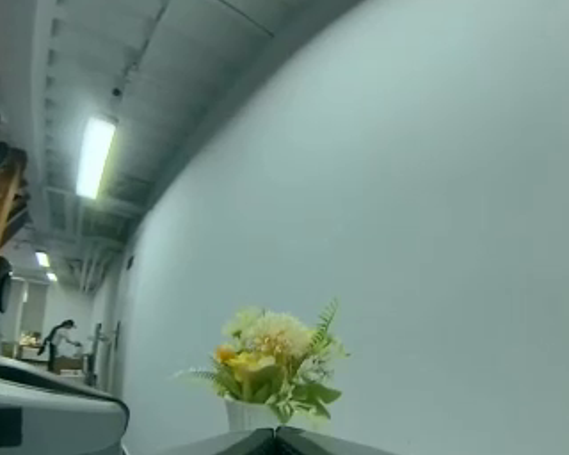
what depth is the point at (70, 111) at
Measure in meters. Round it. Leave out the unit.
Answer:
1.80
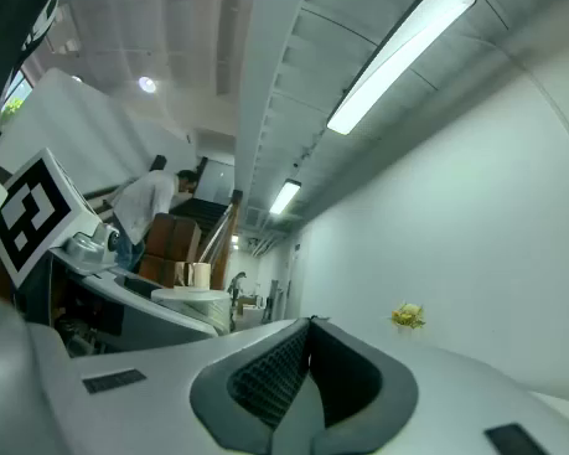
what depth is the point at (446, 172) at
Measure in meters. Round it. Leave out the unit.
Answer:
0.83
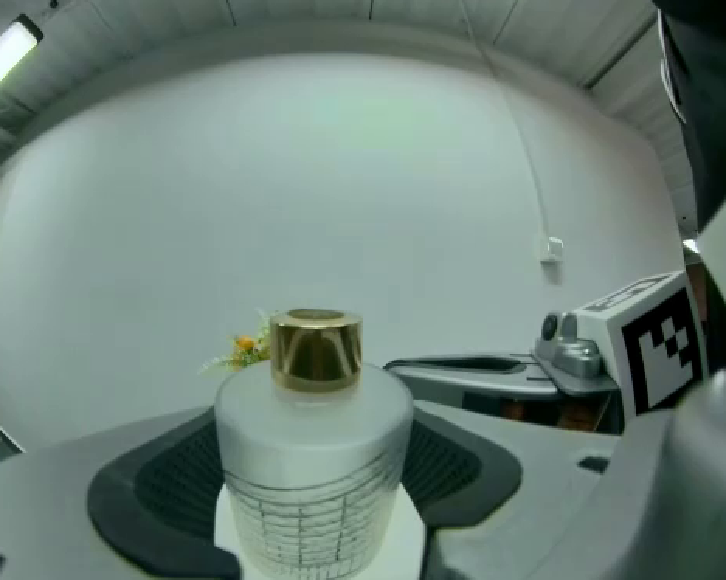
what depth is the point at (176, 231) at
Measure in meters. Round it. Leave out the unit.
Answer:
0.53
